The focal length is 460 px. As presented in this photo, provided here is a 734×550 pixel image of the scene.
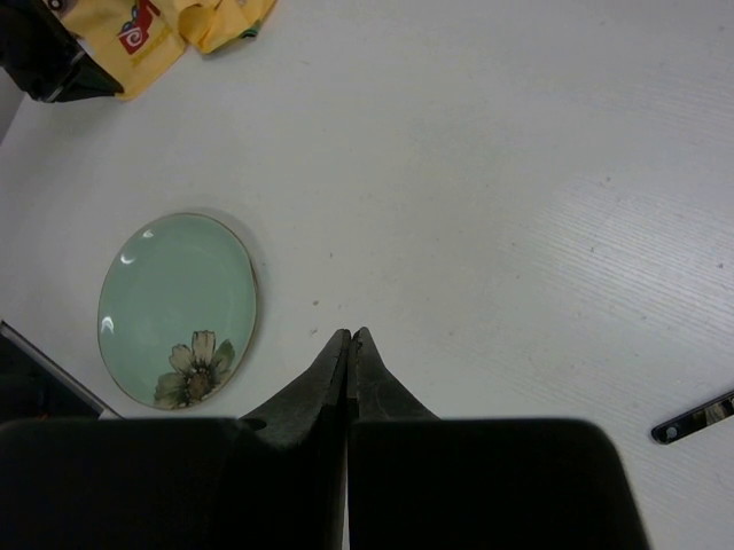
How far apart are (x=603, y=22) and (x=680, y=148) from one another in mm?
127

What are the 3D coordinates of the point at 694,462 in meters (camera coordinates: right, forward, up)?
(0.229, 0.315, -0.129)

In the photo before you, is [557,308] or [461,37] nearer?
[557,308]

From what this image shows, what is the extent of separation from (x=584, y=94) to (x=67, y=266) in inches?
22.96

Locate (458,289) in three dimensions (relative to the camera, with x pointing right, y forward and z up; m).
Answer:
(0.075, 0.386, -0.009)

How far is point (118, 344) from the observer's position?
47.9cm

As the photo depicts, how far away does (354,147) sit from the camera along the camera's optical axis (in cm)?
43.6

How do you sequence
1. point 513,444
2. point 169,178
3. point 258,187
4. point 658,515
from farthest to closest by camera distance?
point 169,178
point 258,187
point 658,515
point 513,444

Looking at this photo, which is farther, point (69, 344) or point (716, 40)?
point (69, 344)

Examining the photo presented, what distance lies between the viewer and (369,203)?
1.387 ft

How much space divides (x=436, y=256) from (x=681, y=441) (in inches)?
8.91

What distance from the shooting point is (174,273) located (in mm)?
476

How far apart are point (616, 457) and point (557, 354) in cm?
34.9

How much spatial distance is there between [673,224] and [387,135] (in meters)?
0.249

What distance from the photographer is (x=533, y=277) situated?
367 mm

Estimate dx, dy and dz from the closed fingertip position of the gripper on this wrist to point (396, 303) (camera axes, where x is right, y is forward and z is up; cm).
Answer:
(2.9, 25.2, -0.3)

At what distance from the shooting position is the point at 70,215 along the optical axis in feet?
1.804

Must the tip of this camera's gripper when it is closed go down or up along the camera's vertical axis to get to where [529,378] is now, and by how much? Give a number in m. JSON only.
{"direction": "down", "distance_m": 0.060}

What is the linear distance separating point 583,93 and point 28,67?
0.530 m

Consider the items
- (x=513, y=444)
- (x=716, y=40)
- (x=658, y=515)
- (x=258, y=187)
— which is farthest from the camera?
(x=258, y=187)

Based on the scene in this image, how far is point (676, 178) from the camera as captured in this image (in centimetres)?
34.3

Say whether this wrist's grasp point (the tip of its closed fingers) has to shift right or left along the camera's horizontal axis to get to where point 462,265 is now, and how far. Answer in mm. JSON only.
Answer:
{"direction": "right", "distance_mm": 85}

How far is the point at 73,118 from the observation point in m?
0.575

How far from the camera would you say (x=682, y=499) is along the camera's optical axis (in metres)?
0.314

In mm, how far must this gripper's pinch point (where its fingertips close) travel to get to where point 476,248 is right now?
259

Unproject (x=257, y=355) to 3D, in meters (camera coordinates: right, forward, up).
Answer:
(-0.108, 0.438, -0.075)

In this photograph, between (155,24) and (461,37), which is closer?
(461,37)
